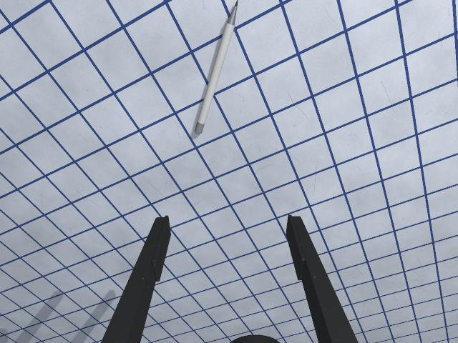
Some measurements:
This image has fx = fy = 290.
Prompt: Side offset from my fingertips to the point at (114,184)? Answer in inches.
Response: left by 4.6 inches

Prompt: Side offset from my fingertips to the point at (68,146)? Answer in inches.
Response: left by 5.9 inches

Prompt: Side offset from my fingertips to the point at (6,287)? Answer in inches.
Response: left by 11.5 inches

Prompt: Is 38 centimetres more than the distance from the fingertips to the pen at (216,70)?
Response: yes

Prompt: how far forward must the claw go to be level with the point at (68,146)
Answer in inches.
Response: 6.2 inches

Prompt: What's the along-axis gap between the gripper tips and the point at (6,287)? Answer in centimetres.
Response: 16.4 centimetres

